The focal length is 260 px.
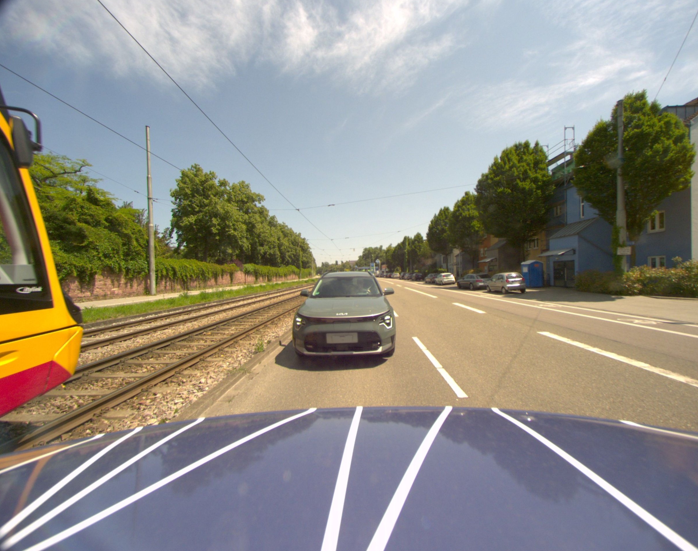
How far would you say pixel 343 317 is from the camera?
4309 mm

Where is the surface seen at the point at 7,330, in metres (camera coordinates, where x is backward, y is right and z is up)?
(-2.27, -2.77, -0.44)

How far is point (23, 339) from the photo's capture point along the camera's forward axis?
7.92 feet

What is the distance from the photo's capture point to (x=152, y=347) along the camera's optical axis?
683 centimetres

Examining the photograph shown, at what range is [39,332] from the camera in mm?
2579

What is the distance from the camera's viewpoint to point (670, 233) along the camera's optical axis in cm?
1450

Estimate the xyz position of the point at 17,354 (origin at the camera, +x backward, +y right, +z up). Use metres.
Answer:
(-2.35, -2.79, -0.67)

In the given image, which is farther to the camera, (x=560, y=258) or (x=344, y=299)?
(x=560, y=258)

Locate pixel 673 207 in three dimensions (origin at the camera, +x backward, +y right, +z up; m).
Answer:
(-14.27, 18.62, 3.87)

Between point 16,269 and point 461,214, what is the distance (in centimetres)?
3776

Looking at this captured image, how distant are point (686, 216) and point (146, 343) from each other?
25.3 meters

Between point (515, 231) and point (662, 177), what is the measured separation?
1114cm

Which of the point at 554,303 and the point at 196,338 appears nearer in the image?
the point at 196,338

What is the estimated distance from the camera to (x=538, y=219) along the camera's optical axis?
73.6 ft

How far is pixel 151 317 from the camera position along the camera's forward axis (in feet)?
35.6

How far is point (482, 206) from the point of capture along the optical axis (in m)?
24.9

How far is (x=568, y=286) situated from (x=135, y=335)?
88.7 ft

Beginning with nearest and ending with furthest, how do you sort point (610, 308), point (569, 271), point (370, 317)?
point (370, 317) → point (610, 308) → point (569, 271)

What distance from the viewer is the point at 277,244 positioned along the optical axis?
183 ft

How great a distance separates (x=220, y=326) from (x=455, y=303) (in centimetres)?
1027

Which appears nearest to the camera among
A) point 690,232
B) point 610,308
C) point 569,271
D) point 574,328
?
point 574,328

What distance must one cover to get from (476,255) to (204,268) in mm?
33124

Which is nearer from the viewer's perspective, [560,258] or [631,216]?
[631,216]
